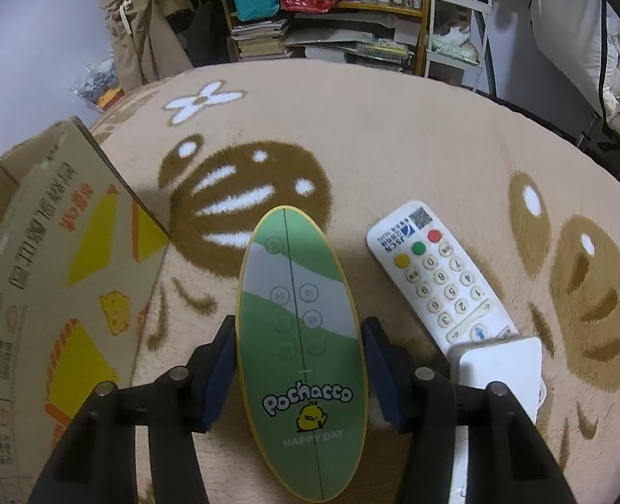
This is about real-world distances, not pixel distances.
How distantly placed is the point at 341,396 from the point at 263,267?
6.6 cm

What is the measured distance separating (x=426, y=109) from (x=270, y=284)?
0.227 m

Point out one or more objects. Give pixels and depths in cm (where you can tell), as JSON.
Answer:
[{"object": "box", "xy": [65, 270]}, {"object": "blanket", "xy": [388, 140], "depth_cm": 19.2}, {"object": "white remote", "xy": [440, 274], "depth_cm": 12.2}, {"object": "white square block", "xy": [500, 369], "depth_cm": 8.8}]

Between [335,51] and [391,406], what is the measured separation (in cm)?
101.1

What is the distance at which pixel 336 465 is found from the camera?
0.086 m

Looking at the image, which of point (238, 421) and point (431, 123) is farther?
point (431, 123)

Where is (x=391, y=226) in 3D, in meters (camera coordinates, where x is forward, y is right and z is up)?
(0.138, 0.044, 0.014)

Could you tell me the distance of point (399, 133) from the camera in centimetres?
19.7

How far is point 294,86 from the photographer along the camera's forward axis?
24.6cm

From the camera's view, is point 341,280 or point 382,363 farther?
point 341,280

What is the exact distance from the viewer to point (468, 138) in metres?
0.193

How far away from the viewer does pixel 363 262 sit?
0.479ft

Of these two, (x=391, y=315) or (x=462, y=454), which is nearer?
(x=462, y=454)

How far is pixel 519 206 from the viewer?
0.155 meters

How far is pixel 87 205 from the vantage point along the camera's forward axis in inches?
3.48

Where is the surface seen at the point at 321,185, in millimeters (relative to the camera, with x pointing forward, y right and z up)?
(173, 8, 44)

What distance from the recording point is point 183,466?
0.040 metres

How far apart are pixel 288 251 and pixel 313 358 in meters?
0.049
